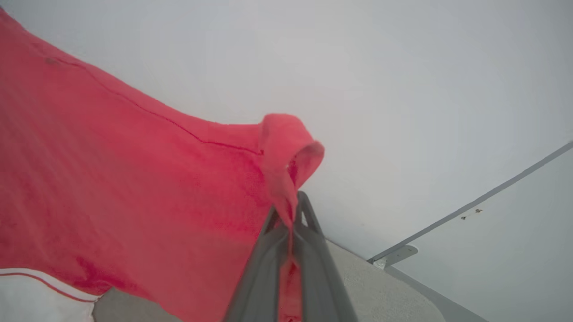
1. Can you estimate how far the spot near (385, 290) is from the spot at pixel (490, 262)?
They're about 423 mm apart.
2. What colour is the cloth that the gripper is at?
Pinkish red
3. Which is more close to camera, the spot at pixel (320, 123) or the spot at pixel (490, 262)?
Should be the spot at pixel (320, 123).
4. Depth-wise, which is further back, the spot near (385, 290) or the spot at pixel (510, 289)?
The spot at pixel (510, 289) lies farther out.
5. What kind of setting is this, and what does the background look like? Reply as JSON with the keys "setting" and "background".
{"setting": "indoors", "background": "plain pale grey surface"}
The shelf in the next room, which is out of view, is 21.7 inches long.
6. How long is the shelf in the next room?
The shelf in the next room is 21.7 inches long.
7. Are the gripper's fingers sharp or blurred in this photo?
Somewhat blurred
